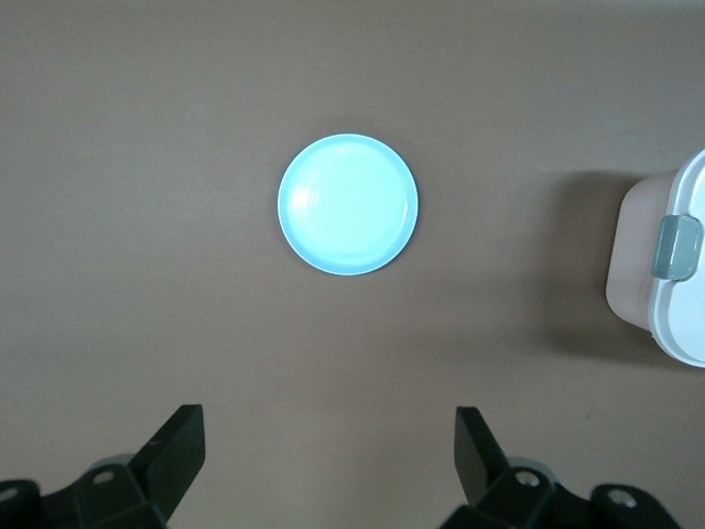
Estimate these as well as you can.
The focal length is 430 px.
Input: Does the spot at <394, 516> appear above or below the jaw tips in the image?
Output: Below
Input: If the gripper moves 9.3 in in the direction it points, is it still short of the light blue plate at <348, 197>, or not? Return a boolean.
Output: True
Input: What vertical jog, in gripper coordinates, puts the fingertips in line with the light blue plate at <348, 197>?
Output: Up: 4.8 in
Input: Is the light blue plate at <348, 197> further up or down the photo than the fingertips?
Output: Up
